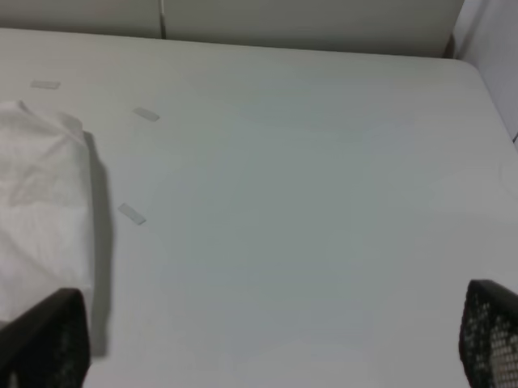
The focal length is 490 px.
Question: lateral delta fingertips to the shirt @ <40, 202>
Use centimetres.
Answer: Probably 19.4cm left.

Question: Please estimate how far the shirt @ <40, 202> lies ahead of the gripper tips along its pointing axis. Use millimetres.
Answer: The shirt @ <40, 202>: 324mm.

